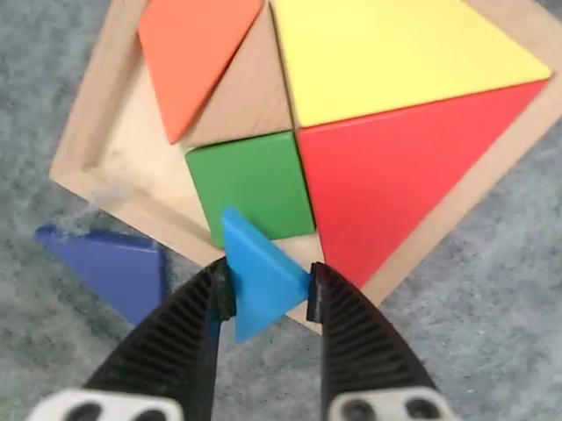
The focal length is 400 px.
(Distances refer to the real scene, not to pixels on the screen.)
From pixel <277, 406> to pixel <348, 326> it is 131 mm.
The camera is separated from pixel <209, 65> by 118 mm.
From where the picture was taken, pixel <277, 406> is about 205 mm away.
